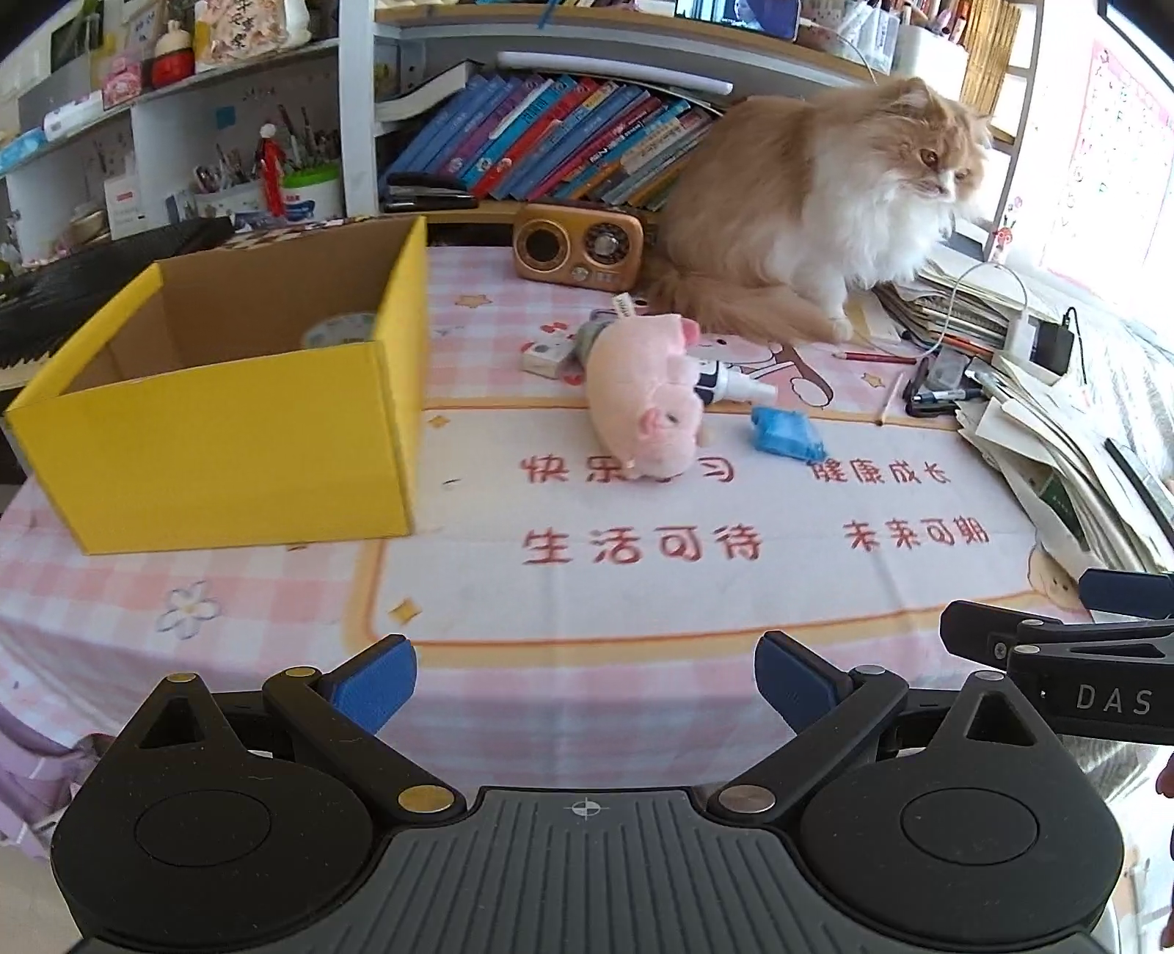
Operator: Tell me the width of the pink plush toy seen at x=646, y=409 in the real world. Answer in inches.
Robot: Around 2.6 inches, I'd say.
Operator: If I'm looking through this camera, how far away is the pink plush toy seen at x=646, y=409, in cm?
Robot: About 30.3 centimeters.
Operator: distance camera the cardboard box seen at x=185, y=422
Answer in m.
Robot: Estimated at 0.202 meters.
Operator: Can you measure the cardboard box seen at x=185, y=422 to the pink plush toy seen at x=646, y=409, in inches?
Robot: About 9.5 inches, straight-line.
